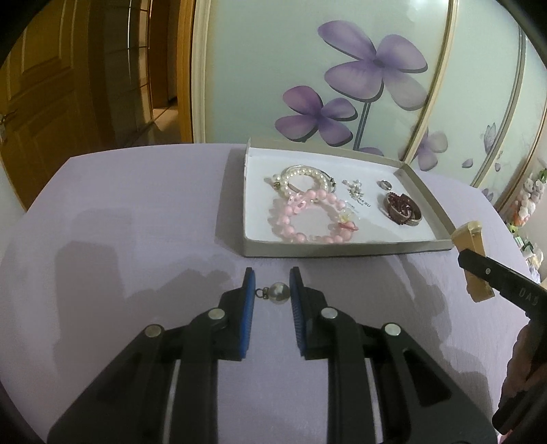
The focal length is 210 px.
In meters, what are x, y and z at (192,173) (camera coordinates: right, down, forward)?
(-0.107, -0.067, 0.262)

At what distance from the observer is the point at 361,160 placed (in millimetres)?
325

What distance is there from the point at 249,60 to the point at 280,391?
0.679 meters

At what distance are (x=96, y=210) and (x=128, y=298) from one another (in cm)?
14.0

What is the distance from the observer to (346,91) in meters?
0.542

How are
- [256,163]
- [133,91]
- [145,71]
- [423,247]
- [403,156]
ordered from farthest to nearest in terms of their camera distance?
[145,71]
[133,91]
[403,156]
[256,163]
[423,247]

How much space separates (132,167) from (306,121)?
0.546 meters

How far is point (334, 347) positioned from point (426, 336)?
0.558 feet

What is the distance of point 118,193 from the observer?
22.0 centimetres

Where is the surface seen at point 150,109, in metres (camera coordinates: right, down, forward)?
(-1.552, -1.450, 2.048)

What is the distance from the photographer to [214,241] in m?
0.194

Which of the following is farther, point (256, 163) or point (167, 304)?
point (256, 163)

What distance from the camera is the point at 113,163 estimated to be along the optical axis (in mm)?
265

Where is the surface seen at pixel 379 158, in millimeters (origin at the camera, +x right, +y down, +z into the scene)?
(190, -114, 325)

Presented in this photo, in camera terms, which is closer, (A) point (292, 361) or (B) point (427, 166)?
(A) point (292, 361)

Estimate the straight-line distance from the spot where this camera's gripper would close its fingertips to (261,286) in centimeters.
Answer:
4.3

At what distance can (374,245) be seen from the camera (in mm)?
184

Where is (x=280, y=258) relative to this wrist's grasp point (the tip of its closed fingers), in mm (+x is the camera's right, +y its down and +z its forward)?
(8, -2, 59)

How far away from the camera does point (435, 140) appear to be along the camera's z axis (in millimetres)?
700

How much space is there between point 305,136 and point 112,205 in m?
0.619

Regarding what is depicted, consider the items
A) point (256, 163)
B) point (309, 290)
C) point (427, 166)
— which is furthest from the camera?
point (427, 166)

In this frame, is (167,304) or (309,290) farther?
(167,304)

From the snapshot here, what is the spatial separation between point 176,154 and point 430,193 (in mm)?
415

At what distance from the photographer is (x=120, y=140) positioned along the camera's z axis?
4.772ft

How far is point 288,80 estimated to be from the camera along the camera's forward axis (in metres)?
0.517

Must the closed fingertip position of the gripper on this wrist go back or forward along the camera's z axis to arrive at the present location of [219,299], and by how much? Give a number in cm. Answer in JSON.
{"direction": "forward", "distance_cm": 2.6}

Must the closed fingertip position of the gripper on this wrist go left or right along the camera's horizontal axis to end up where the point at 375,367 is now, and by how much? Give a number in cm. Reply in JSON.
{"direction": "right", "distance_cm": 3.9}
